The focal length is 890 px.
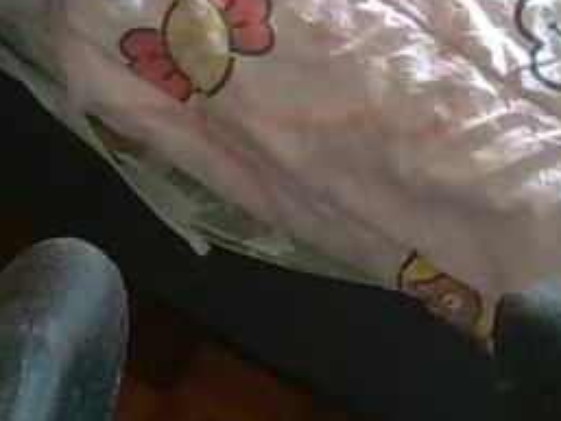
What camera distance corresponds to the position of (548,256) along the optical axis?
1.638 feet

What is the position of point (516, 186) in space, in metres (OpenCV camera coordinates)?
(0.131, -0.013, 0.496)

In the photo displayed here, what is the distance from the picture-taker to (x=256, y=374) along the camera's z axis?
872 mm

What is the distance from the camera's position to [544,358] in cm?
8.5

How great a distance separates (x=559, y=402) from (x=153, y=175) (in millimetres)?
606

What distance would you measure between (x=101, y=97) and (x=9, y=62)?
0.617ft

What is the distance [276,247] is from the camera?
0.639 metres

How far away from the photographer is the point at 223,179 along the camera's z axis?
0.581 metres

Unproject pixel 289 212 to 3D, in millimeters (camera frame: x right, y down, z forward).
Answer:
(5, 2, 579)

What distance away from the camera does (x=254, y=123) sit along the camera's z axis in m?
0.544

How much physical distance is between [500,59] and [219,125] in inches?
6.78

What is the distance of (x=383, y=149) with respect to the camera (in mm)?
525

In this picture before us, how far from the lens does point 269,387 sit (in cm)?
86.7

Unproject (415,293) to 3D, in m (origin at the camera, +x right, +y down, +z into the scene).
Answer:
(0.083, 0.052, 0.543)

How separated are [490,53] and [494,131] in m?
0.047

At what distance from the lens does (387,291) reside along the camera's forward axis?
2.090 feet
